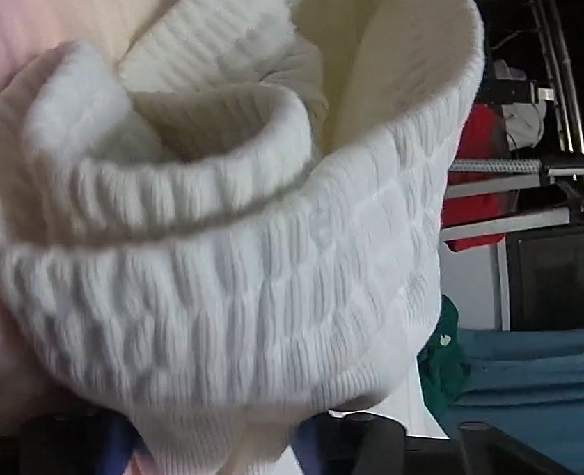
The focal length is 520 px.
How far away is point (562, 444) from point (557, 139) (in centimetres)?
124.6

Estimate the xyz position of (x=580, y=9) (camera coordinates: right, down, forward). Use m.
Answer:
(1.132, -0.871, 1.632)

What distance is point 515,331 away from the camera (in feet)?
5.311

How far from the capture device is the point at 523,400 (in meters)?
1.681

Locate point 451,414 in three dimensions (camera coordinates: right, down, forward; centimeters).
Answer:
(60.2, 63.2, 177.7)

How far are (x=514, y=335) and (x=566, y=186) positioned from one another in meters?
0.729

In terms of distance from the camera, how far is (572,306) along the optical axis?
5.762 feet

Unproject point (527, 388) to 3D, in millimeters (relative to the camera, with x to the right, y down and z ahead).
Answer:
(857, 517, 1666)

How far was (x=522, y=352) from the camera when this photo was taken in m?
1.624

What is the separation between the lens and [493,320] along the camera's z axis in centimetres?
172.7

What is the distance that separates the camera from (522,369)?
163.5cm

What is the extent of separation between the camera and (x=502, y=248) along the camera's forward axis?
1.674 m

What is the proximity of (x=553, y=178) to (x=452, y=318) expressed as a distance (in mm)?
567

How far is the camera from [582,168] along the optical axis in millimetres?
1015

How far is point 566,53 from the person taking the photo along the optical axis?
5.723ft
